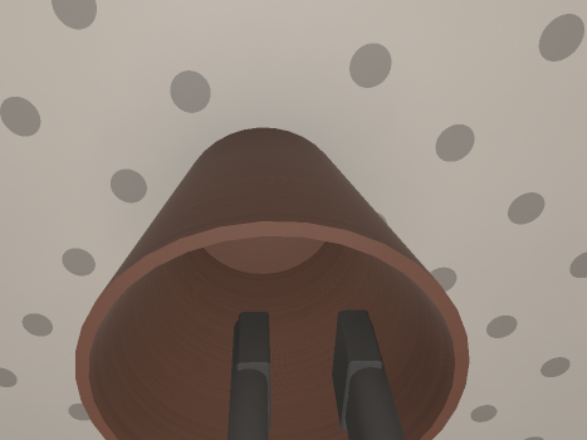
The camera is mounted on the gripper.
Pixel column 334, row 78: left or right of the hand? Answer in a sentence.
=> I'm going with right.
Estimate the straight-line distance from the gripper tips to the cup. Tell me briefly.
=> 5.6 centimetres from the fingertips.
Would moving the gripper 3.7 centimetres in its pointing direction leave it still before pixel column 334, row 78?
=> Yep.
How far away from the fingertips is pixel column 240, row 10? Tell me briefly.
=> 10.3 centimetres away.
